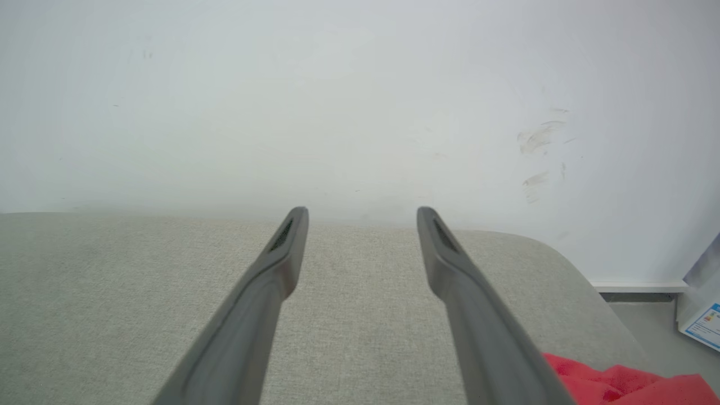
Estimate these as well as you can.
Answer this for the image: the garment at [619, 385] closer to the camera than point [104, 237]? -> Yes
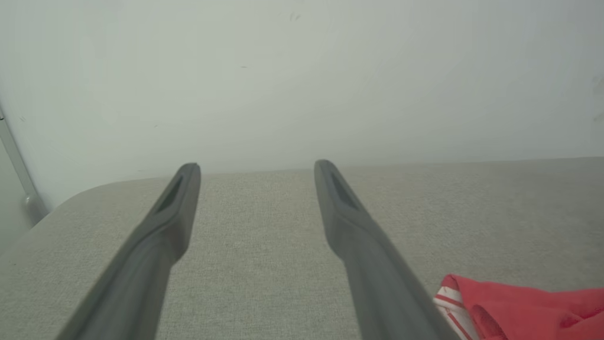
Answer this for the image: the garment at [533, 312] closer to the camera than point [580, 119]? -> Yes
